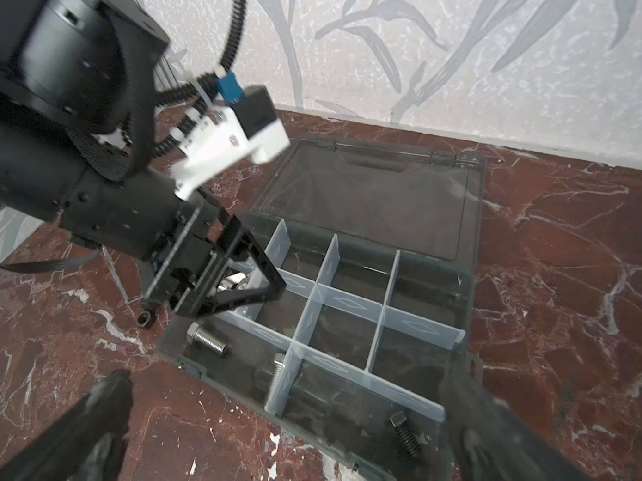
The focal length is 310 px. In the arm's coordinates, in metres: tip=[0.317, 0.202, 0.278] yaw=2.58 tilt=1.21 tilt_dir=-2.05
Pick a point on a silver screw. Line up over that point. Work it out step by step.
Silver screw: at (200, 337)
Where the gripper would land: (343, 458)
Error right in the image ≈ -0.157 m
Error up in the image ≈ 0.116 m
Image right, in the arm's axes = (cos(yaw), sin(yaw)) = (cos(2.58), sin(2.58)) = (-0.846, 0.533)
Image up, in the arm's axes = (-sin(yaw), cos(yaw)) = (-0.533, -0.846)
Move = error right × image right + error up × image up = -0.157 × (-0.846, 0.533) + 0.116 × (-0.533, -0.846) = (0.071, -0.182) m
Goal = tip + move = (0.317, 0.202) + (0.071, -0.182) = (0.388, 0.020) m
Length of the move = √(0.071² + (-0.182)²) = 0.195 m
Lined up already (within 0.02 m)? 0.195 ≥ 0.02, so no
